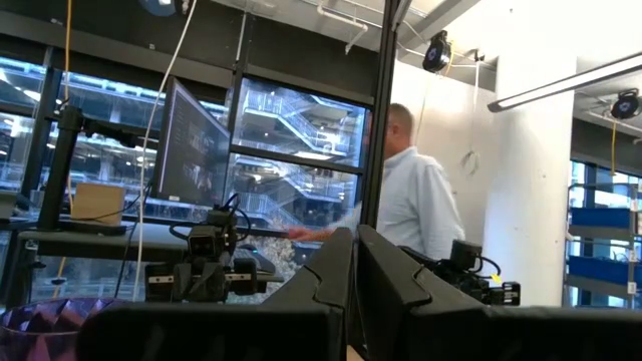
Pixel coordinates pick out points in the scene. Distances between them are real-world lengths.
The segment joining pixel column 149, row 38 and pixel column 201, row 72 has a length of 0.39 meters.
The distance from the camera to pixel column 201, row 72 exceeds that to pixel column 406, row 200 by 1.22 meters.
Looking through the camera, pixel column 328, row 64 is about 2.61 meters away.
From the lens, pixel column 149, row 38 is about 2.20 meters away.
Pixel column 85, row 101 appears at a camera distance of 2.17 meters.
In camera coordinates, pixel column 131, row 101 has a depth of 2.25 meters.
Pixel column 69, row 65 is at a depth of 2.11 meters.
